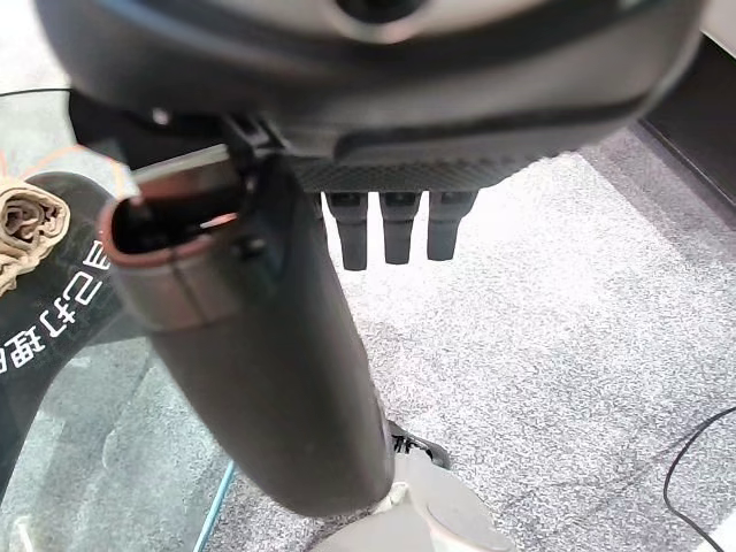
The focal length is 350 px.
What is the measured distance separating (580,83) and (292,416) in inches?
2.98

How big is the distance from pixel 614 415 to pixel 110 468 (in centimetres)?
80.7

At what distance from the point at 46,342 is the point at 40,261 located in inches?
2.90

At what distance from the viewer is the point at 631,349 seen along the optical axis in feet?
1.857

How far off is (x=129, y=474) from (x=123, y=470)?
0.012 metres

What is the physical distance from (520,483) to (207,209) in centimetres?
61.8

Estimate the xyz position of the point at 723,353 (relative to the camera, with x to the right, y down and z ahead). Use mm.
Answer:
(575, 107, 552)

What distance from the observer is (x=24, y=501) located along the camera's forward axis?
1.770 ft

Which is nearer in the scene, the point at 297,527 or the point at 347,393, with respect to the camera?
the point at 347,393

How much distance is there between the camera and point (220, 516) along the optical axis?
0.535 metres

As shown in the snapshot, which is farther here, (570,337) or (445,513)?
(570,337)

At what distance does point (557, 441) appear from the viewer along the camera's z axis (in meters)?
0.537

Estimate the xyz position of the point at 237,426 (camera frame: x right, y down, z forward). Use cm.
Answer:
(-2.8, 3.0, 7.4)

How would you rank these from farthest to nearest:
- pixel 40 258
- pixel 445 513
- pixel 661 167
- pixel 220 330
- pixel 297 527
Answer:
pixel 661 167, pixel 297 527, pixel 40 258, pixel 445 513, pixel 220 330

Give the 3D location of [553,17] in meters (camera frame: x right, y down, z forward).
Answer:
(0.022, -0.031, 0.040)

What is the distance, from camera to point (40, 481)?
0.552 m

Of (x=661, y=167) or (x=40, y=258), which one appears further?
(x=661, y=167)

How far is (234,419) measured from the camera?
7.3cm

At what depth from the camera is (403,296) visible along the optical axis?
2.040ft

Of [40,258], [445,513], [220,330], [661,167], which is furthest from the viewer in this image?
[661,167]

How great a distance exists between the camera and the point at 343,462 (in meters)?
0.087

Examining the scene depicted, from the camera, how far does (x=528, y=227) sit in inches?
25.35
